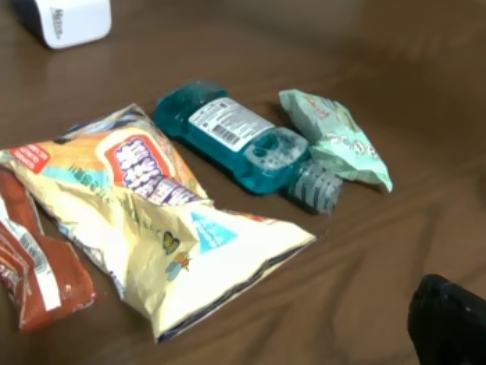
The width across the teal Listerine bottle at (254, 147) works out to 56 millimeters.
